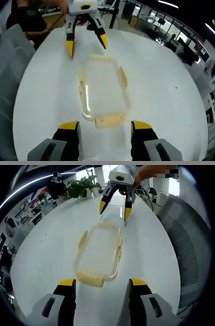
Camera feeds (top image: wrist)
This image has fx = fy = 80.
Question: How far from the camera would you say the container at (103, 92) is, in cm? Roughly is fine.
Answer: Approx. 19 cm.

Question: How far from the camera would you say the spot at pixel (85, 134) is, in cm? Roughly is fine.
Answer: Approx. 13 cm.

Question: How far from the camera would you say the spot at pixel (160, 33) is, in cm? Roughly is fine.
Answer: Approx. 327 cm.

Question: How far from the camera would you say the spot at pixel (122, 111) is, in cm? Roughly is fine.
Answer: Approx. 17 cm.

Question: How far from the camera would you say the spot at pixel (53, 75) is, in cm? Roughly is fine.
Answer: Approx. 18 cm.

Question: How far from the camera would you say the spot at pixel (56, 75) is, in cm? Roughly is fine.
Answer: Approx. 18 cm.

